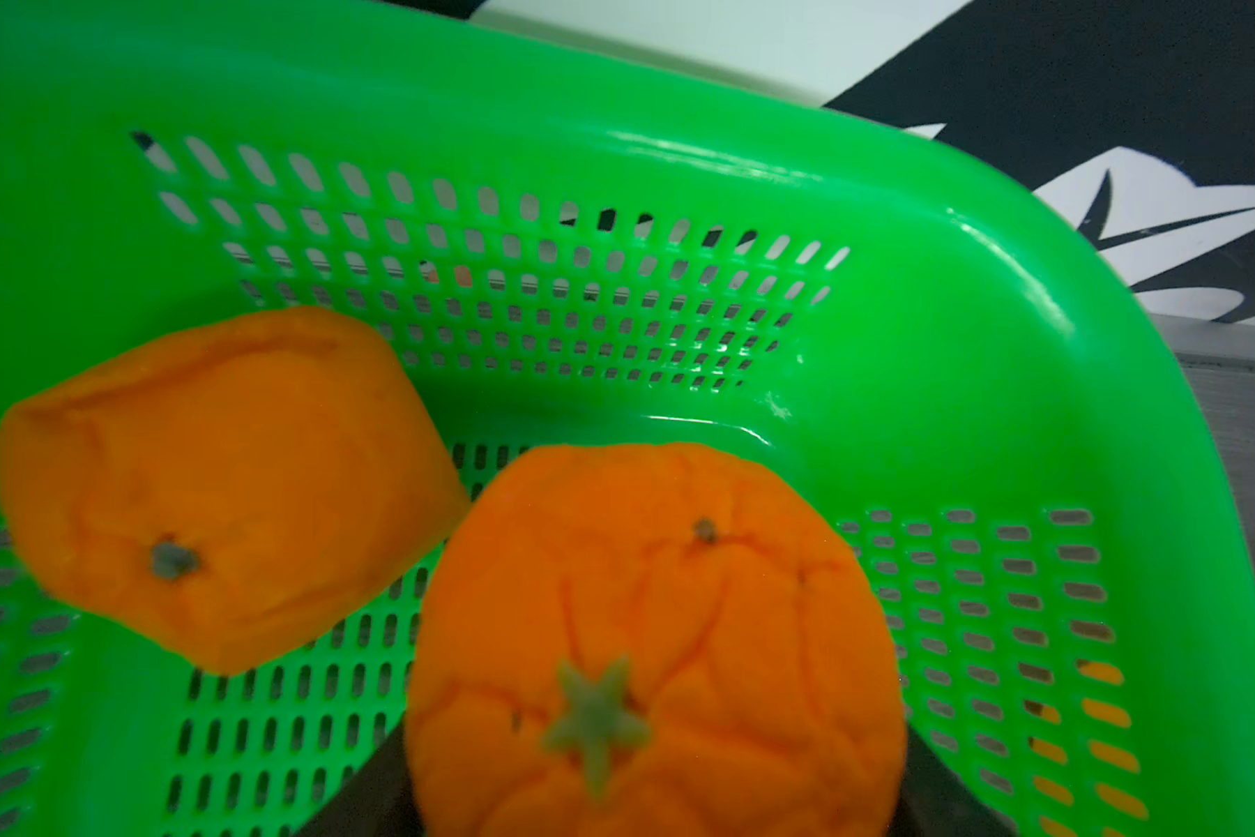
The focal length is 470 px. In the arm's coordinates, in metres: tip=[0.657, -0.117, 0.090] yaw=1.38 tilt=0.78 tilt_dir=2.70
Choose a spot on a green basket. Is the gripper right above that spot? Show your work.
Green basket: pixel (631, 254)
Going straight down, the gripper lands at: (641, 667)
Error right in the picture ≈ -0.005 m
Error up in the picture ≈ 0.079 m
Picture right, in the arm's axes = (cos(yaw), sin(yaw)) = (cos(1.38), sin(1.38)) = (0.190, 0.982)
Picture up, in the arm's axes = (-sin(yaw), cos(yaw)) = (-0.982, 0.190)
Move = error right · picture right + error up · picture up = -0.005 · (0.190, 0.982) + 0.079 · (-0.982, 0.190) = (-0.079, 0.010) m
Goal = tip + move = (0.657, -0.117) + (-0.079, 0.010) = (0.578, -0.107) m
Length of the move = √((-0.079)² + 0.010²) = 0.080 m
Lined up (within 0.02 m)? 0.080 ≥ 0.02, so no
